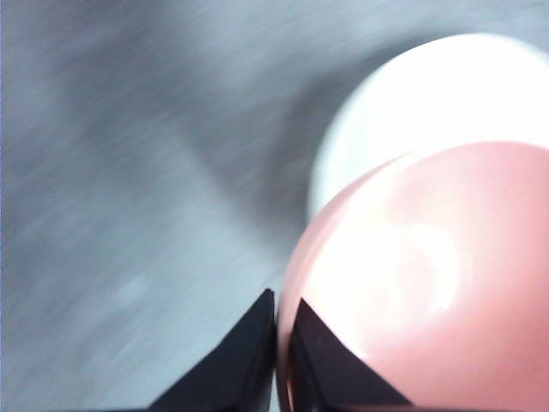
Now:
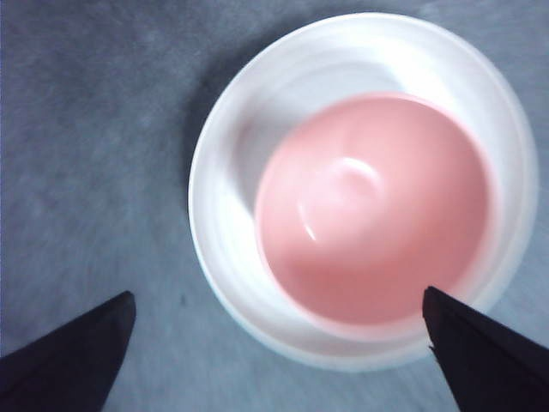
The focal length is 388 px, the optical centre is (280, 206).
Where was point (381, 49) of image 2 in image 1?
[491, 81]
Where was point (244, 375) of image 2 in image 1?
hidden
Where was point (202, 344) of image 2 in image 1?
hidden
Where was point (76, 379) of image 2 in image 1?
on the gripper
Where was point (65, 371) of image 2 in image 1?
on the gripper
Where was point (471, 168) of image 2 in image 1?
out of view
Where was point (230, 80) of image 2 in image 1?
[355, 79]
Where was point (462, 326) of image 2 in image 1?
on the gripper
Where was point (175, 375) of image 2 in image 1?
hidden
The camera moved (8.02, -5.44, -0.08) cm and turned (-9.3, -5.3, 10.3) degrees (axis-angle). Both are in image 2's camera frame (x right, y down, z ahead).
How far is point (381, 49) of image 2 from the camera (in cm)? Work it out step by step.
In image 1: (491, 81)
Lens distortion: small
With the camera's turn undone = (491, 81) rotated by (9.3, 5.3, -10.3) degrees = (524, -48)
Disparity in x = 524 - 381 = 143 px
Pixels from centre = 524 - 280 = 244 px
Depth = (focal length * move right - pixels from centre * move ahead) / disparity = (388 * 8.02 - 244 * (-0.08)) / 143 = (3111.76 - (-19.52)) / 143 = 3131.28 / 143 = 21.9 cm
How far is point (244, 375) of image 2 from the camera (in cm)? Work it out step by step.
In image 1: hidden, so can't triangulate
Depth by eye: about 25.4 cm
